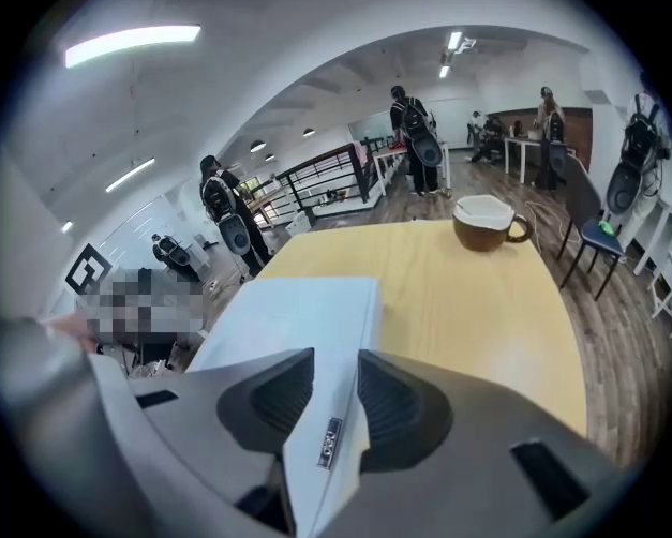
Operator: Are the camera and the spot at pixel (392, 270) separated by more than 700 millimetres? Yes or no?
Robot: no
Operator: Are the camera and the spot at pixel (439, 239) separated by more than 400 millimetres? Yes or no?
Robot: no
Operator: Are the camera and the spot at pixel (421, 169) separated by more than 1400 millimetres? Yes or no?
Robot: yes
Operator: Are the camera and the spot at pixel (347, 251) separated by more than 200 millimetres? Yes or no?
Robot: yes
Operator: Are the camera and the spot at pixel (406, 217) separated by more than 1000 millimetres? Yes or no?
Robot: yes
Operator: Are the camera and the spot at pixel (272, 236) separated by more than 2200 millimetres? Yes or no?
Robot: yes
